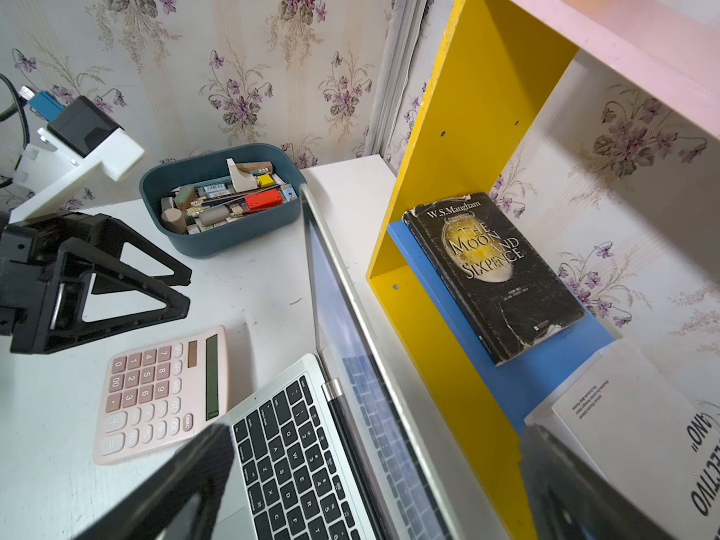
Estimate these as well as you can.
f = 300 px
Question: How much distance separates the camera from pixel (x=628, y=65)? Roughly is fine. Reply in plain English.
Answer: From the lens, pixel (x=628, y=65) is about 6 inches away.

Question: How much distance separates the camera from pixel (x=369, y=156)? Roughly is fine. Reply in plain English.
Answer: From the lens, pixel (x=369, y=156) is about 29 inches away.

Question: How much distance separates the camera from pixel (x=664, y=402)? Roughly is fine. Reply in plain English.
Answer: From the lens, pixel (x=664, y=402) is about 12 inches away.

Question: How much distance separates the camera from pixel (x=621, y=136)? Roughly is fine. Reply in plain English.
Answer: From the lens, pixel (x=621, y=136) is about 15 inches away.

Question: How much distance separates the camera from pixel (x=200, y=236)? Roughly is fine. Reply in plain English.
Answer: From the lens, pixel (x=200, y=236) is about 18 inches away.

